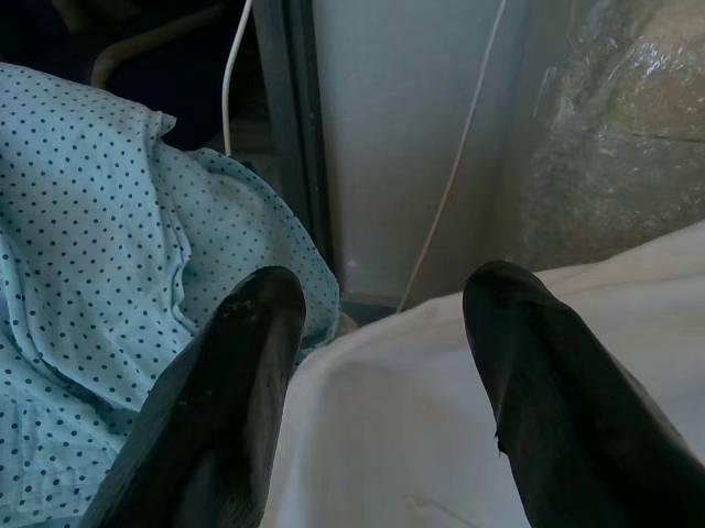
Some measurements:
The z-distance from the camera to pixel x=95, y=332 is 18.7 centimetres.
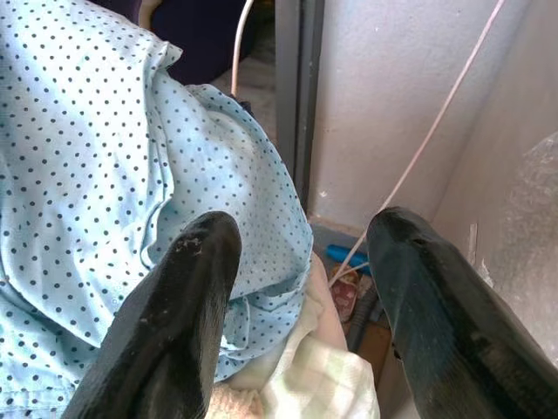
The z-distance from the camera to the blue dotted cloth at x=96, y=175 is 15.5 centimetres.
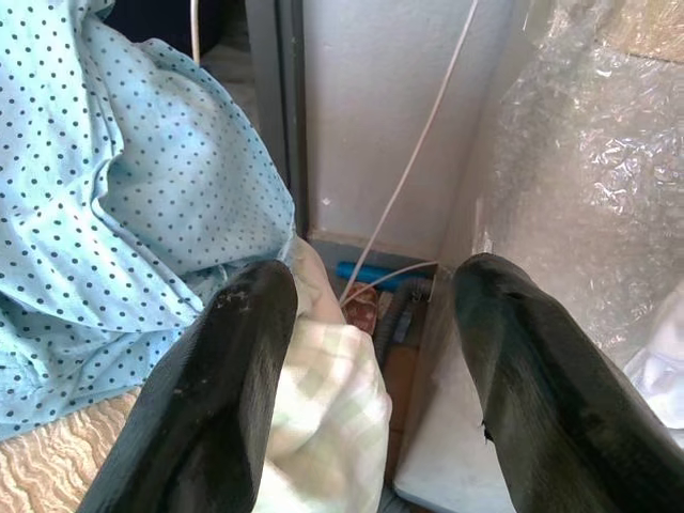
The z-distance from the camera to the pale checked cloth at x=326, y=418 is 21.7 centimetres.
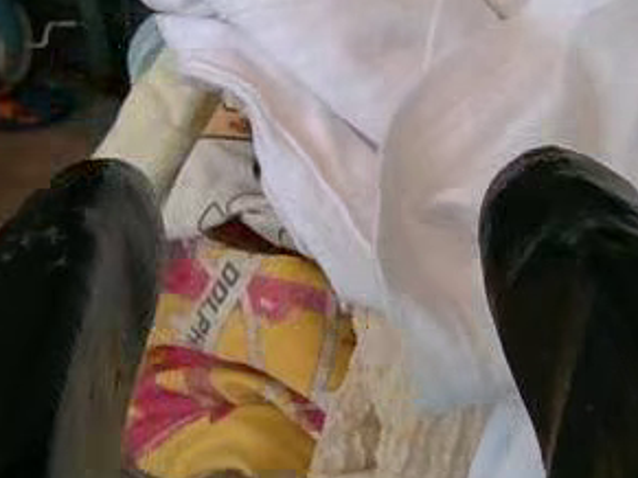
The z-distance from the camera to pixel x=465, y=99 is 24.0 centimetres.
